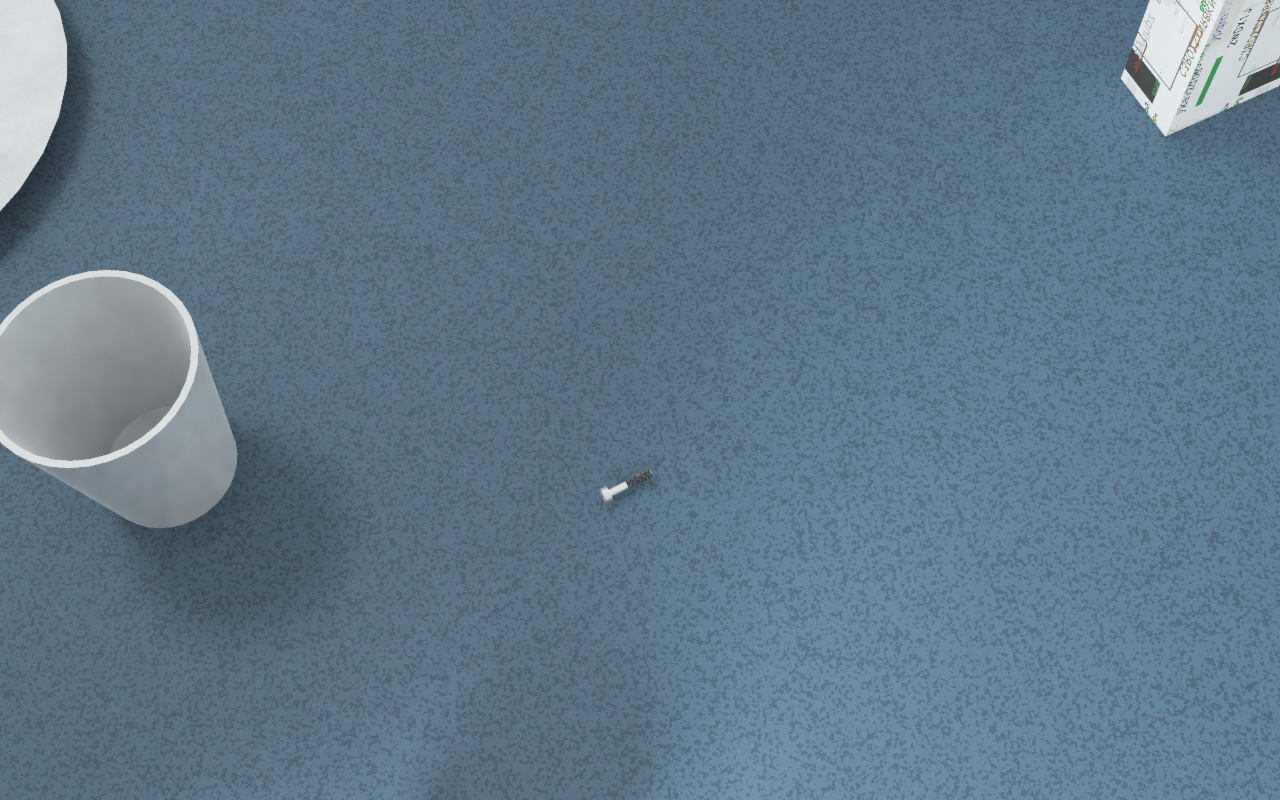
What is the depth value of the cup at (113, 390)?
0.693 meters
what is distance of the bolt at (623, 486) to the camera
0.685 meters
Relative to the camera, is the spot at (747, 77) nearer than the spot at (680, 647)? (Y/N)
N
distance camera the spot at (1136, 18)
0.788 meters
